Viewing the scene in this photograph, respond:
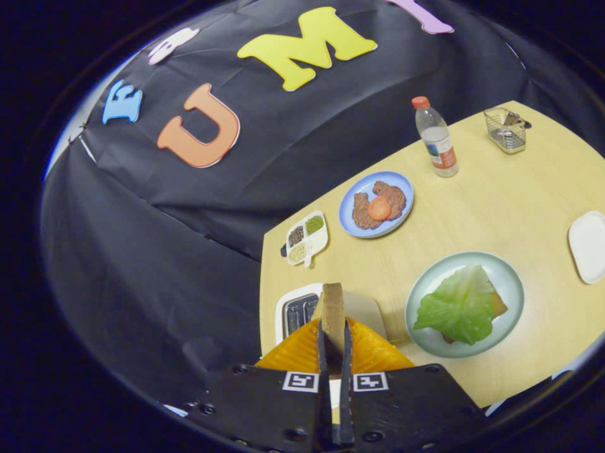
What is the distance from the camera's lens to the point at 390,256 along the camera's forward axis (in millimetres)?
392

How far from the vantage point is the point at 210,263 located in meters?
0.847

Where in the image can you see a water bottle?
[437, 138]

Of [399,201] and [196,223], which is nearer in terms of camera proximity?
[399,201]

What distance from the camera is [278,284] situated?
587 millimetres

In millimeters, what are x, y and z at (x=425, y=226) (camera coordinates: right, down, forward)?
(256, -2, 370)

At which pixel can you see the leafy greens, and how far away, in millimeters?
[460,305], 214 millimeters

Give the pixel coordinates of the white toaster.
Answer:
(302, 308)

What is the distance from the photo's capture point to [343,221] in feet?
1.671

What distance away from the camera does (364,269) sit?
0.418 metres

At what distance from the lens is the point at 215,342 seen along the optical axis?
740 millimetres

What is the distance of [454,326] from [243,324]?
914 millimetres

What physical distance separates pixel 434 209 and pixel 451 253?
0.131 meters

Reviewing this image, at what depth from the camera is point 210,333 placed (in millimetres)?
746

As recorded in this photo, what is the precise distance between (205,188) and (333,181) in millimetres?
525

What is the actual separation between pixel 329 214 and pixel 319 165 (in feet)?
0.783

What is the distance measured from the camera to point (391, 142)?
2.065ft

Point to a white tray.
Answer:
(592, 246)

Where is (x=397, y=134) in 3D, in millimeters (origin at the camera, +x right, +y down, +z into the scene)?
(323, -388, 600)

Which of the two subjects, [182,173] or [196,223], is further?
[196,223]

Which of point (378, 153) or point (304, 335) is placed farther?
point (378, 153)

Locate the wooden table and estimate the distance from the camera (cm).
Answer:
[497,207], 25.9 cm

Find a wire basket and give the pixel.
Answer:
(505,130)
